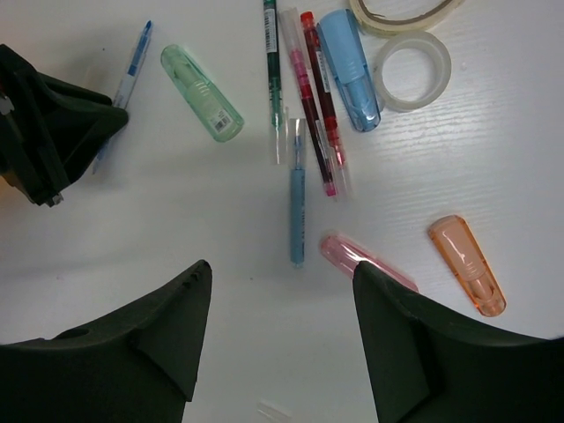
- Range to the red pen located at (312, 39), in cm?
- 24.8 centimetres
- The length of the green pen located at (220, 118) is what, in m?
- 0.087 metres
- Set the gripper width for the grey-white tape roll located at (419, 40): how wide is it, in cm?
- 5.2 centimetres
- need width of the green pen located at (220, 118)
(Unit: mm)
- 24 millimetres
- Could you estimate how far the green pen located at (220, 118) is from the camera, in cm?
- 26.6 centimetres
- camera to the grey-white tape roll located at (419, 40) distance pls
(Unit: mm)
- 232 millimetres
